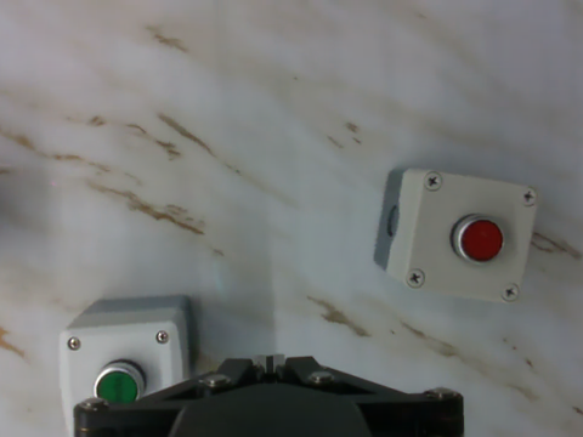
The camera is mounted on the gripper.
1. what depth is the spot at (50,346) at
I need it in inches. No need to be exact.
16 in.
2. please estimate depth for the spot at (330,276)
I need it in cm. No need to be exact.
42 cm.
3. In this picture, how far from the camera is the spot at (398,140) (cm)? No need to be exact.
41 cm.
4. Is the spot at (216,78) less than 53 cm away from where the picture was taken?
Yes.
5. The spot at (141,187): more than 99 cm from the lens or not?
No.
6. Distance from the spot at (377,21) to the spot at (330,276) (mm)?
192 mm.
